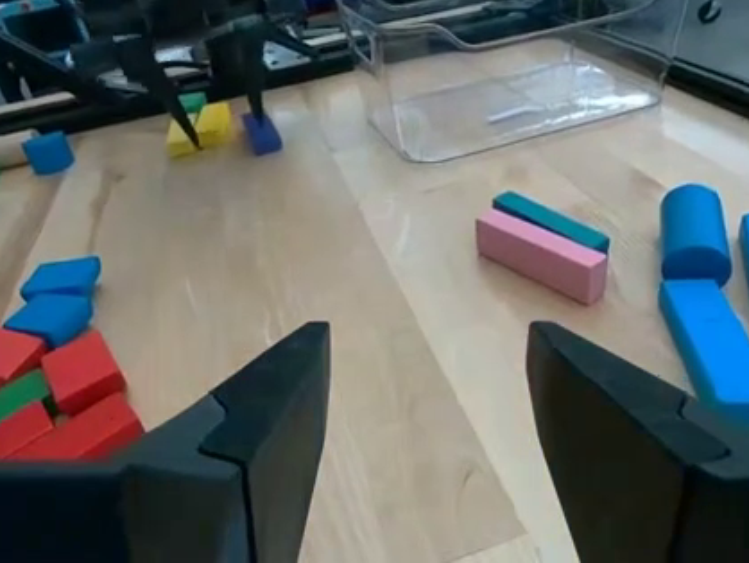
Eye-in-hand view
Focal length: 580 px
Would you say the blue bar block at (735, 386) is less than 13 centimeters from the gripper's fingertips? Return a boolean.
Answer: False
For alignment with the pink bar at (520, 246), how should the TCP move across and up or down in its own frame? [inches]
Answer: Right by 2.6 inches, then down by 2.2 inches.
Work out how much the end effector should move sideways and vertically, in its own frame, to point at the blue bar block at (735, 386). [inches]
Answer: Right by 5.0 inches, then down by 2.9 inches.
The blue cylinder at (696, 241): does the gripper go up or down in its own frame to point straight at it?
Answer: Down.
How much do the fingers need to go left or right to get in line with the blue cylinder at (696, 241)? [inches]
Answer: Right by 5.6 inches.
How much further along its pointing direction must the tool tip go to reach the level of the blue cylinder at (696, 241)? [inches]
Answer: About 6.4 inches.
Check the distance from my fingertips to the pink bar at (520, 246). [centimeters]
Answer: About 21.2 centimeters.
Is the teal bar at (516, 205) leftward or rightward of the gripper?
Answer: Right.
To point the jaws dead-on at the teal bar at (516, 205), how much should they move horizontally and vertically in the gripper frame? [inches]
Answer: Right by 2.7 inches, then down by 1.6 inches.
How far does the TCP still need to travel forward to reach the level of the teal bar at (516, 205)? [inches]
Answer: About 8.7 inches.
